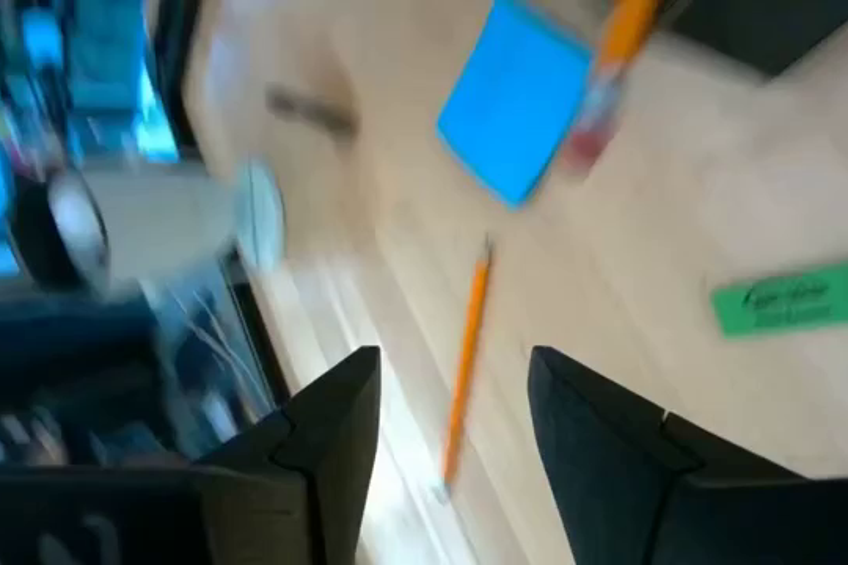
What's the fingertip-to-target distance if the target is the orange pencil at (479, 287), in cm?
18.8 cm
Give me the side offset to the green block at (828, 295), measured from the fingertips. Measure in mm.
135 mm to the right
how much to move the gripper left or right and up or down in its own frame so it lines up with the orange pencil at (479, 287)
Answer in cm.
3.2 cm to the right, then 4.5 cm down
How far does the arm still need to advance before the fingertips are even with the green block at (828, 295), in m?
0.065 m
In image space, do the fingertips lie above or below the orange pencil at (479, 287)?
below
